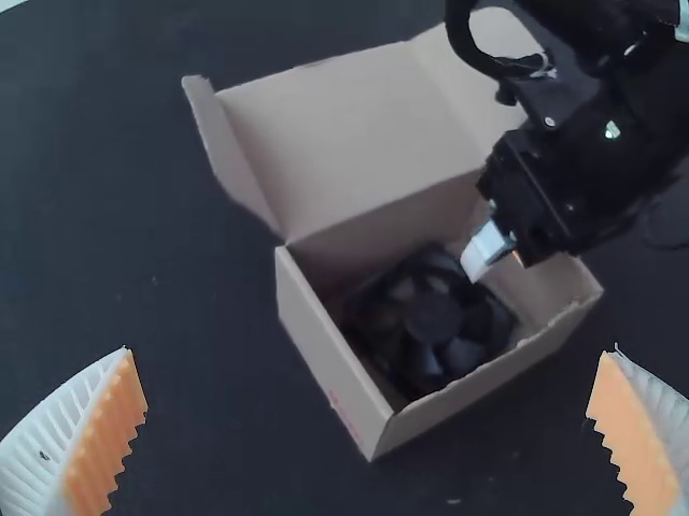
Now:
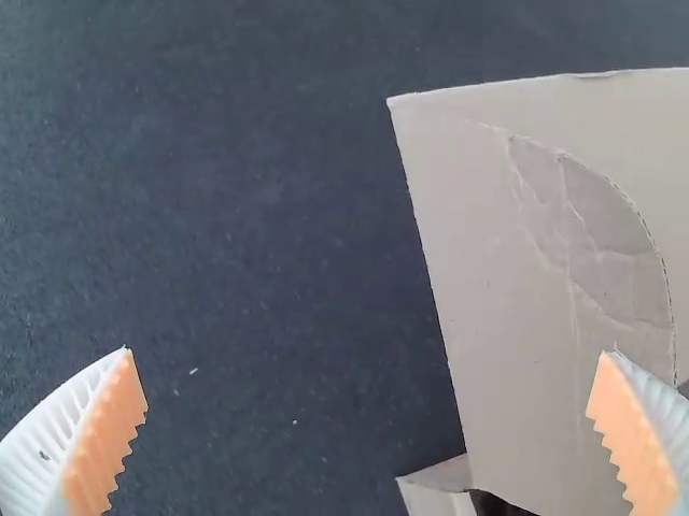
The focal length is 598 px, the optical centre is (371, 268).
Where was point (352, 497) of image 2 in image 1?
[254, 333]
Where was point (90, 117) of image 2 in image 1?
[82, 171]
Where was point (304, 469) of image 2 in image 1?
[222, 320]
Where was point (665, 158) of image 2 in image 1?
[381, 87]
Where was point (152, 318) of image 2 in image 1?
[128, 259]
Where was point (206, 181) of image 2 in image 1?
[152, 189]
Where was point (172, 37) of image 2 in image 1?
[123, 124]
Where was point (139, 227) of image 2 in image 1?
[117, 217]
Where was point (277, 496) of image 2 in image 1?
[207, 338]
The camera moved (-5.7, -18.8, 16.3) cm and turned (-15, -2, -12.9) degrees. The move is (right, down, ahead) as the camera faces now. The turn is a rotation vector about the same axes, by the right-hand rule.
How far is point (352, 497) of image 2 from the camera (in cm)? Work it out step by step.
Match in image 1: (254, 333)
Lens distortion: too large to triangulate
Depth ≈ 25.7 cm
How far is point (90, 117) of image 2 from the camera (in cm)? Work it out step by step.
Match in image 1: (82, 171)
Lens distortion: too large to triangulate
Depth ≈ 28.9 cm
